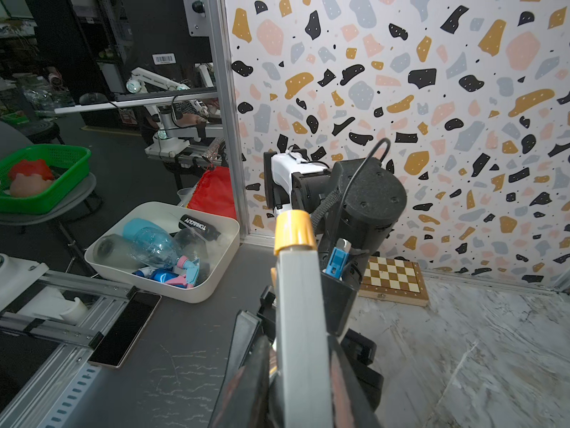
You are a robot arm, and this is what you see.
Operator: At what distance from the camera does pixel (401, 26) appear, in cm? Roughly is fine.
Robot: 46
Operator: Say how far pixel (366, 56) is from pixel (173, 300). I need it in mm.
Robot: 709
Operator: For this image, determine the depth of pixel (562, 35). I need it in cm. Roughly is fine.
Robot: 41
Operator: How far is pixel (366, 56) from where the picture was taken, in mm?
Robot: 496
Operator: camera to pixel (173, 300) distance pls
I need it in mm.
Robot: 638
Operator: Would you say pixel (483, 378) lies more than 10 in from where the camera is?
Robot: Yes.
